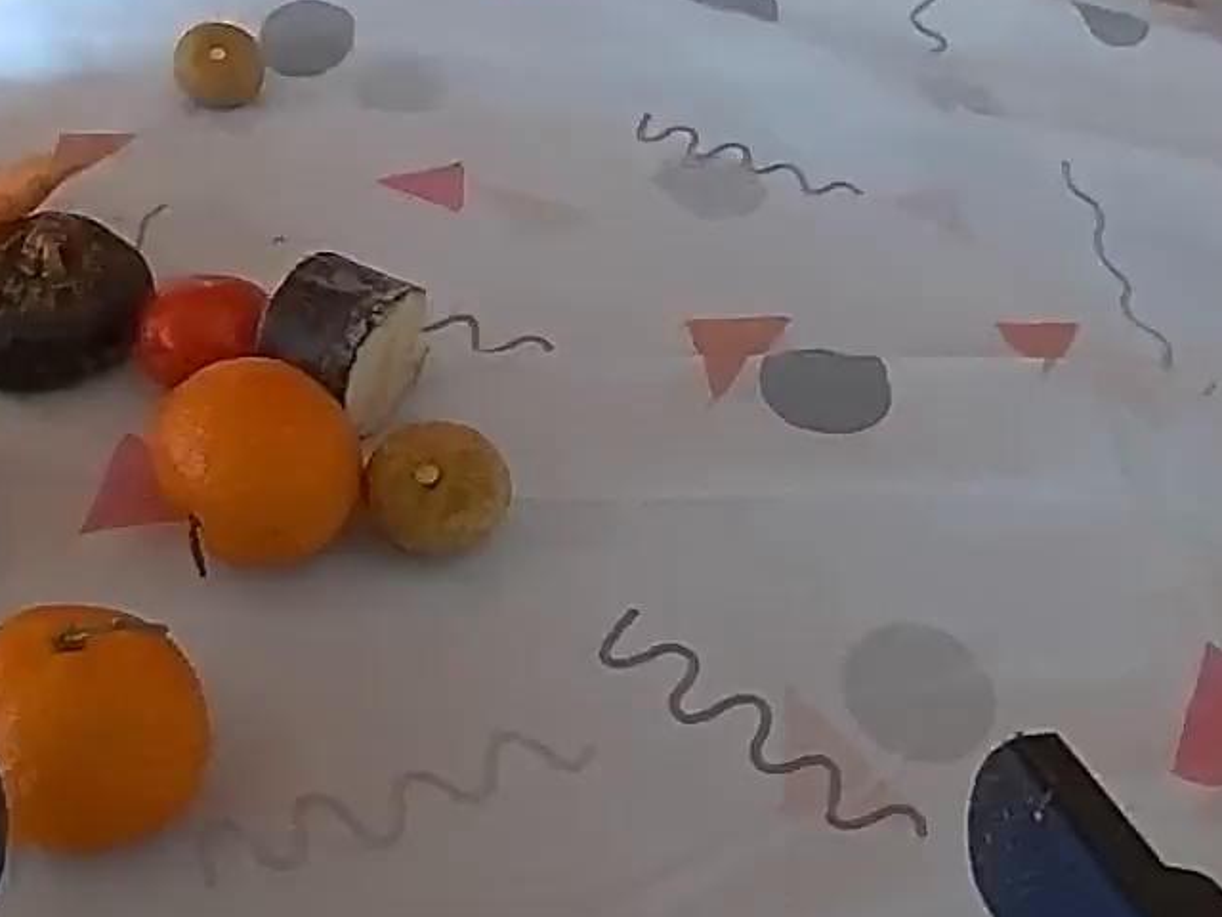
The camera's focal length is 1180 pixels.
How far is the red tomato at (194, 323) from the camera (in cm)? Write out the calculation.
Real size ≈ 3.0 cm
Opposite edges: (134, 348), (268, 294)
Size in pixels = √((268 − 134)² + (348 − 294)²) = 144 px
Distance from the camera = focal length × real size / size in pixels = 1180 × 3.0 / 144 = 24.6 cm
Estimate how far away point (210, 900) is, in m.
0.16
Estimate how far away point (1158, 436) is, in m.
0.24
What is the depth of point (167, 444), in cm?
19.7
